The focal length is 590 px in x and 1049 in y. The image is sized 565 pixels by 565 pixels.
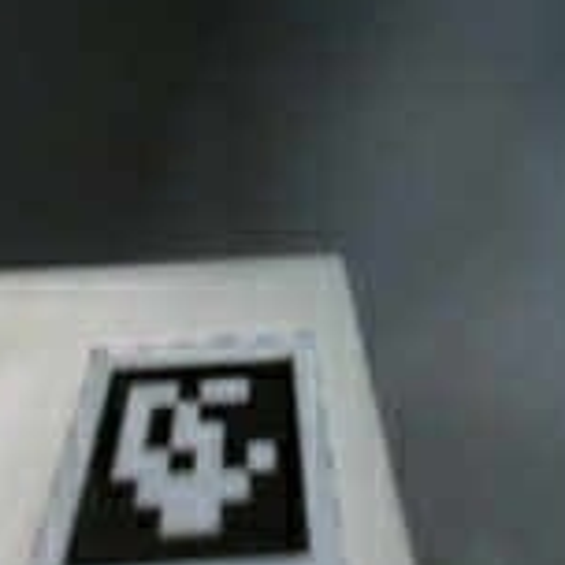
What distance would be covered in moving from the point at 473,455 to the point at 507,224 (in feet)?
0.116

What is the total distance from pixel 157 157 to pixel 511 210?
0.271ft

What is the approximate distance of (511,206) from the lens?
0.460 feet

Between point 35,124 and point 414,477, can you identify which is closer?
point 35,124

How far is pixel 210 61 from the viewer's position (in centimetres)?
13.0

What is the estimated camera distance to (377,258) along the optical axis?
141 mm

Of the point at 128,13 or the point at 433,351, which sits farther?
the point at 433,351

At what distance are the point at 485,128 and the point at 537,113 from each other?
0.038 feet

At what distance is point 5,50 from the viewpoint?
0.418 feet

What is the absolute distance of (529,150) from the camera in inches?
5.41

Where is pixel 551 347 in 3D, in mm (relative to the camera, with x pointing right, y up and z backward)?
(67, -9, -148)

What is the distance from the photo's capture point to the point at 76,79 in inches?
5.10

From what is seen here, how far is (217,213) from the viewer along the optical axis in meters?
0.137

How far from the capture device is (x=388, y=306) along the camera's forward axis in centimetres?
14.4

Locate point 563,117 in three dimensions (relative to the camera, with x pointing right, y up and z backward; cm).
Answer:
(6.3, 2.1, -13.6)

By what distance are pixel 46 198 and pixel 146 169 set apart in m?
0.024

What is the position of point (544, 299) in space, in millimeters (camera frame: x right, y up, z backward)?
(64, -2, -145)

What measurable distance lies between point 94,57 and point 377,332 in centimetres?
7.5

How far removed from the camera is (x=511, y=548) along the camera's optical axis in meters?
0.160

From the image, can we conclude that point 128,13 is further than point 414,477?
No

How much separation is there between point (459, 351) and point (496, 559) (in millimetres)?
38
